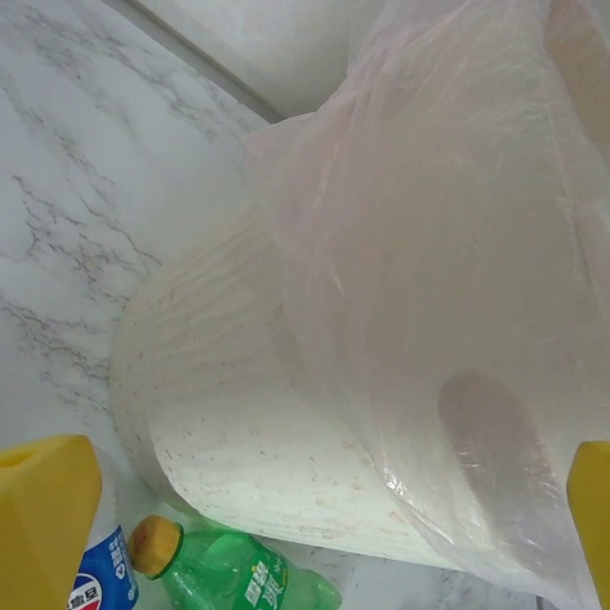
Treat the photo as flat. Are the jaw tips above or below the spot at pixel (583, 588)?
The jaw tips appear above the spot at pixel (583, 588) in the photo.
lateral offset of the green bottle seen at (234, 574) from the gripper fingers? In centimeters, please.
Best guess: 6.0 cm to the left.
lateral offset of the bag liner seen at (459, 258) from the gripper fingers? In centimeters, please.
Best guess: 3.4 cm to the right.
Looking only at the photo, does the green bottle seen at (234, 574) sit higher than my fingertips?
Nope.
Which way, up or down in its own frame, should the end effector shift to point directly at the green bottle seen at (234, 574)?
Go down.
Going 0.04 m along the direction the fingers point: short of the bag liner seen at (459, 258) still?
Yep.
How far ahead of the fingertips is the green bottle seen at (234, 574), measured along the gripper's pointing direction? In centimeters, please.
It's 11.4 cm.
